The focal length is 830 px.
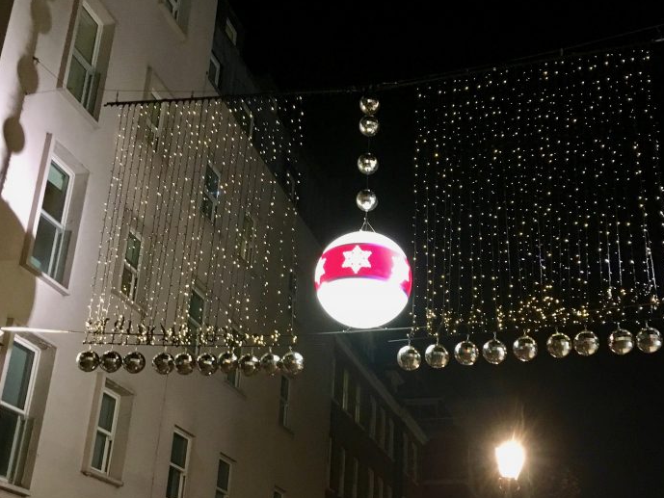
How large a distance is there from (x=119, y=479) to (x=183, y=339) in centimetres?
359

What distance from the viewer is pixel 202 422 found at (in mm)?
17335

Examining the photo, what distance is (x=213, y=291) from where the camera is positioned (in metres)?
18.1

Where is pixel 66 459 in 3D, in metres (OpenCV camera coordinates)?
(-4.00, 3.17, 12.64)

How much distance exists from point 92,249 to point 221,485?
730cm

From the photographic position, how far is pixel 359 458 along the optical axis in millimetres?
30089

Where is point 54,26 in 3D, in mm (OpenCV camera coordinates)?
(-4418, -3545, 13397)

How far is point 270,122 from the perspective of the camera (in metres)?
23.9

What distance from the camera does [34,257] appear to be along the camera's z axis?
41.9 feet

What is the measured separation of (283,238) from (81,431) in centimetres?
1142

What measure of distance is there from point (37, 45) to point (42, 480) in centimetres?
650

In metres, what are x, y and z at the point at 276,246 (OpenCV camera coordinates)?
(-1.55, -0.08, 23.26)

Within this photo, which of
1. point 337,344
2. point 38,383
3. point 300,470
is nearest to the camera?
point 38,383

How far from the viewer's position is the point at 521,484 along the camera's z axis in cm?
1795

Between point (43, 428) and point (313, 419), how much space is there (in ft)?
45.2

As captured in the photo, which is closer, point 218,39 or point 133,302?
point 133,302

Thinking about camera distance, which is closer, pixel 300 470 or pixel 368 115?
pixel 368 115

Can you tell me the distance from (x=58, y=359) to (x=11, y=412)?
1142 mm

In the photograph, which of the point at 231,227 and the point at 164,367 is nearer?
the point at 164,367

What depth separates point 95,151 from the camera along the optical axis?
14151 mm

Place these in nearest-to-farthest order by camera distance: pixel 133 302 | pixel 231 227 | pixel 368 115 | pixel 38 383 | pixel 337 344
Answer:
pixel 368 115, pixel 38 383, pixel 133 302, pixel 231 227, pixel 337 344

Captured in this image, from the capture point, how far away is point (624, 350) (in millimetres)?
9148

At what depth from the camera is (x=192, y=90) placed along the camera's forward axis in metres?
18.1
